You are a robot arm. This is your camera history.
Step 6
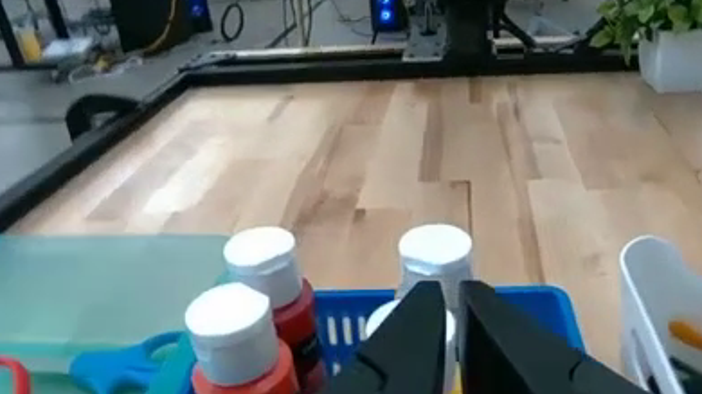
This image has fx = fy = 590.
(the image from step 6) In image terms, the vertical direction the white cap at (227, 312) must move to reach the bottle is down.
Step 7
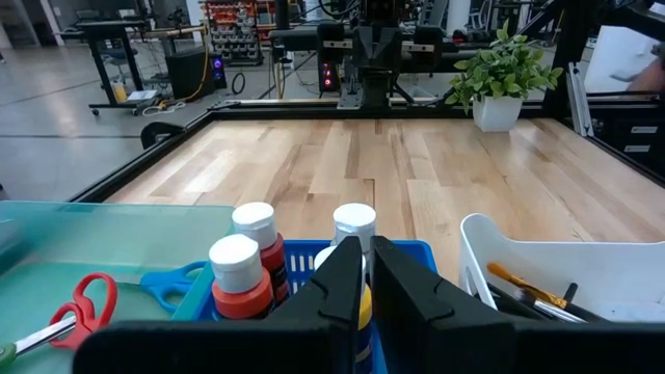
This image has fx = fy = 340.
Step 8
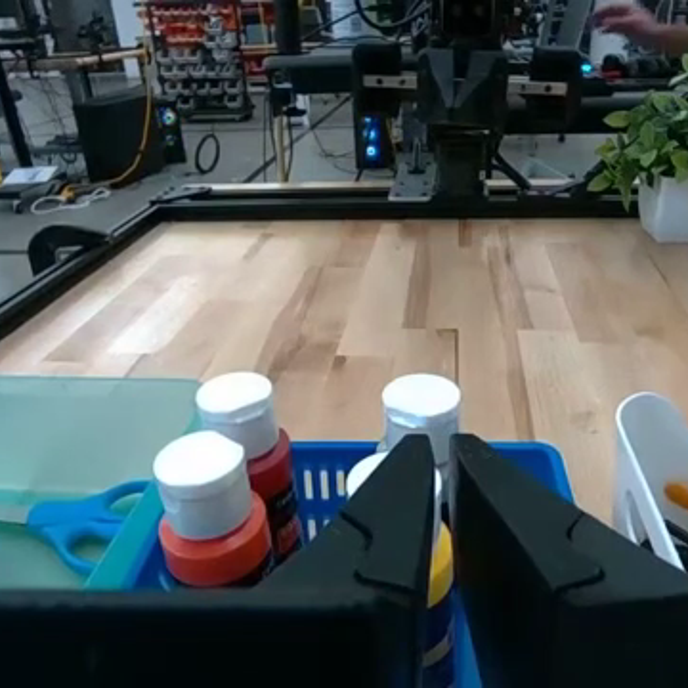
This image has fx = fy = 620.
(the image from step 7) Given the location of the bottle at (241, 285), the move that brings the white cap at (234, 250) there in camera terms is 0.5 centimetres right, 1.8 centimetres down and 0.3 centimetres back.
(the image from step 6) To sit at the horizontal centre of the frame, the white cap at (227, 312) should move right.
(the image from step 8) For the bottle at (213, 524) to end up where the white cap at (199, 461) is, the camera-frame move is 0.5 centimetres left, 1.8 centimetres up and 0.3 centimetres forward.
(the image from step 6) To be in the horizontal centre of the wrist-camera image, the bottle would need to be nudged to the right.
